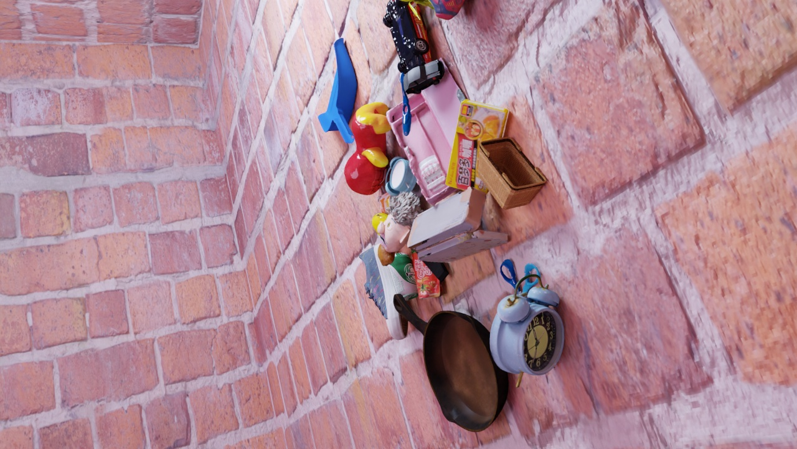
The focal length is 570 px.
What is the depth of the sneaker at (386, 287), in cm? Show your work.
Opposite edges: (360, 253), (407, 334)
Real size across the line of sight ≈ 21.6 cm
Apparent size = √((407 − 360)² + (334 − 253)²) = 94 px
Distance = focal length × real size ÷ apparent size = 570 × 21.6 ÷ 94 = 131.0 cm
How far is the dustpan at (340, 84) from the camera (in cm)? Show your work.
Opposite edges: (341, 37), (336, 130)
Real size across the line of sight ≈ 24.2 cm
Apparent size = √((341 − 336)² + (130 − 37)²) = 93 px
Distance = focal length × real size ÷ apparent size = 570 × 24.2 ÷ 93 = 148.3 cm
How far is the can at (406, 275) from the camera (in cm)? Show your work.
Opposite edges: (396, 253), (416, 297)
Real size across the line of sight ≈ 10.9 cm
Apparent size = √((416 − 396)² + (297 − 253)²) = 48 px
Distance = focal length × real size ÷ apparent size = 570 × 10.9 ÷ 48 = 129.4 cm
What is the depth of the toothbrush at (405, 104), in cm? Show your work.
Opposite edges: (404, 73), (407, 135)
Real size across the line of sight ≈ 12.1 cm
Apparent size = √((407 − 404)² + (135 − 73)²) = 62 px
Distance = focal length × real size ÷ apparent size = 570 × 12.1 ÷ 62 = 111.2 cm
